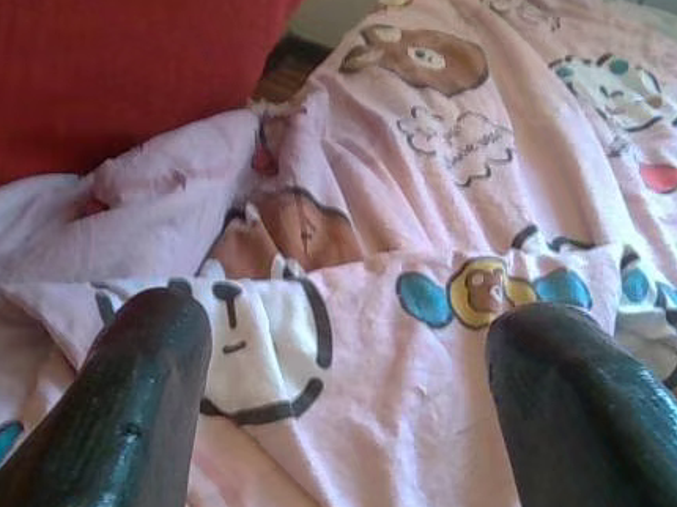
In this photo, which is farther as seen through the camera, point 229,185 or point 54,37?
point 229,185

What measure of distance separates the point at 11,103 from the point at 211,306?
18.1cm

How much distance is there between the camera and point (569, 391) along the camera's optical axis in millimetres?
76

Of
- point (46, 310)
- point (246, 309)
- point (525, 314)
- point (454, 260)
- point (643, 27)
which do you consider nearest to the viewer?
point (525, 314)

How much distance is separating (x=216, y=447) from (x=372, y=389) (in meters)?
0.105

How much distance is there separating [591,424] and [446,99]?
773 mm

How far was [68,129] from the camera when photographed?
468mm

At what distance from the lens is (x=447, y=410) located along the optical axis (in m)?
0.400

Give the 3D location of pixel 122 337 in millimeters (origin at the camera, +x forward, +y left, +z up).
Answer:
(81, 29, -11)

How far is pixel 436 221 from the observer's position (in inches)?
24.04

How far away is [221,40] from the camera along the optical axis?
21.63 inches

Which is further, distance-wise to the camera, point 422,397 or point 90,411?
point 422,397

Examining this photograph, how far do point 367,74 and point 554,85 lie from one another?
0.253m

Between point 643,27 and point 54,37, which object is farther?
point 643,27

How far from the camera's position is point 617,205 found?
711 mm

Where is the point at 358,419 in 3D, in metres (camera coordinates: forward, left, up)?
(0.387, -0.011, -0.103)

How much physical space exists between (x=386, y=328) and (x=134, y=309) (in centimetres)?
35.2

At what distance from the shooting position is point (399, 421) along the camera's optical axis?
39.0 cm

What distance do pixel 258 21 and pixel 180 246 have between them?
25.0cm

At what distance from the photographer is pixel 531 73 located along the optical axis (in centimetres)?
88.7

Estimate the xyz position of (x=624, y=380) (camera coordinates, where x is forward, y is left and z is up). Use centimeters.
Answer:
(7.2, -3.2, -1.4)

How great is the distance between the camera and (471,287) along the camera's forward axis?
47.1 centimetres

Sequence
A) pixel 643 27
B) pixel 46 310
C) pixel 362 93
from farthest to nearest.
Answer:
pixel 643 27 → pixel 362 93 → pixel 46 310
